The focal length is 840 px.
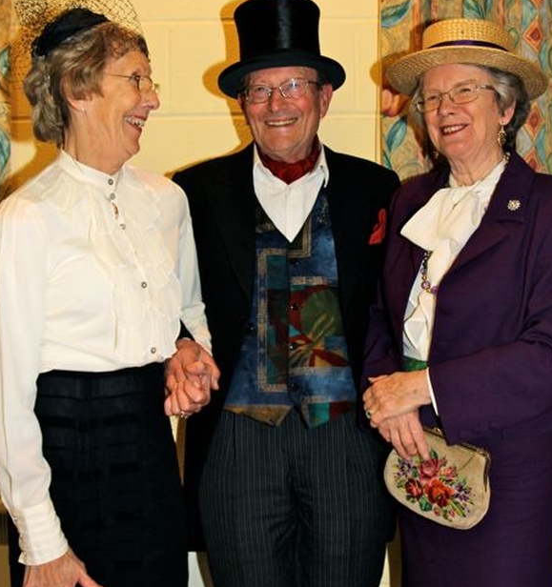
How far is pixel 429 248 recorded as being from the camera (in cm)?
179

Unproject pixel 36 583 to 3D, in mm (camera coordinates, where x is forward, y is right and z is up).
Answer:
(1536, -436, -529)

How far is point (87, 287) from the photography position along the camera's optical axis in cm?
158

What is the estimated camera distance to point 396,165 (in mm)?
2251

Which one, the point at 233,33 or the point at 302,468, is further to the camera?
the point at 233,33

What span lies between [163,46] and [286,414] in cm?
121

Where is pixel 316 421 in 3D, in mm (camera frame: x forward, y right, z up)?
(1880, 90, -287)

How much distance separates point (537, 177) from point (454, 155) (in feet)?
0.58

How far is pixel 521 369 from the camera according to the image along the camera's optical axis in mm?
1570

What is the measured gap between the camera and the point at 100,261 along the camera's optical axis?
1.61 meters

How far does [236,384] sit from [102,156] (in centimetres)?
60

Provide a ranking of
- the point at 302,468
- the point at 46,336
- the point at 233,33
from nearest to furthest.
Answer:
the point at 46,336, the point at 302,468, the point at 233,33

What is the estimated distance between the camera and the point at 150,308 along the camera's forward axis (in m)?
1.67

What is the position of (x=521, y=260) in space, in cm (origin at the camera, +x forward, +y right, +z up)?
(164, 48, 6)

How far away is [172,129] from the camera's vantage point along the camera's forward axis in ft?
8.19

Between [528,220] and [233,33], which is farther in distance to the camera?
[233,33]

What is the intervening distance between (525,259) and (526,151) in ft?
2.26

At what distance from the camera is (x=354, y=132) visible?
2.46 m

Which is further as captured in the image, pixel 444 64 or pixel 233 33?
pixel 233 33

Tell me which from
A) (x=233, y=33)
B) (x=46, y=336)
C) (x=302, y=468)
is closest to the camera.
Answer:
(x=46, y=336)

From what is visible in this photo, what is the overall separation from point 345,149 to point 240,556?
1201 mm

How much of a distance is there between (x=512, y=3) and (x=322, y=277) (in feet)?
3.10

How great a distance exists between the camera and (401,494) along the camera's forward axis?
1777 millimetres
